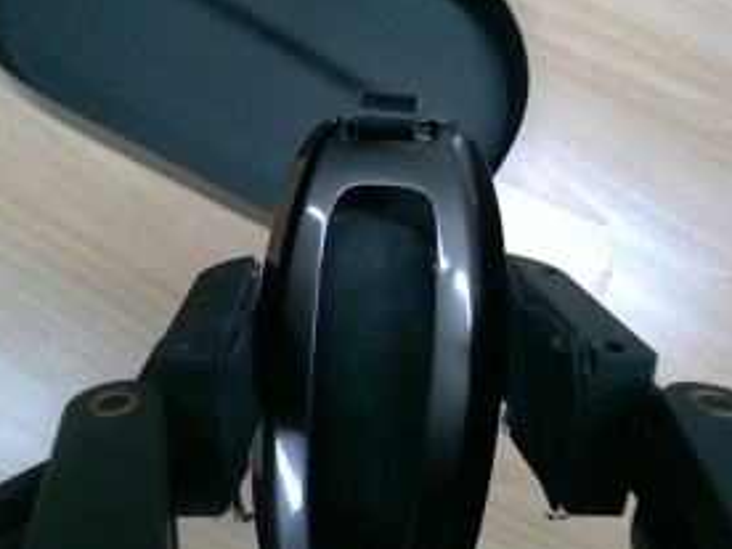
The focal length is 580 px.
Roughly how far is the spot at [189, 123] from the spot at [576, 96] in the actual scene?
(a) 20.4 cm (b) 42.1 cm
Answer: a
How far into the scene is the glossy black oblong fob near [380, 216], counting from the camera?
(a) 17.8 cm (b) 8.5 cm
Answer: b
How far does the tray near [94, 96] lie from the point of view of this shot?
(a) 29.7 cm (b) 51.4 cm
Answer: a
From this vantage point, how far off is the spot at [115, 372]?
(a) 29.9 cm (b) 98.8 cm (c) 54.4 cm (d) 16.5 cm
Answer: a
Check: the spot at [706, 293] nearer than 60 cm to camera?
(a) No (b) Yes
Answer: b
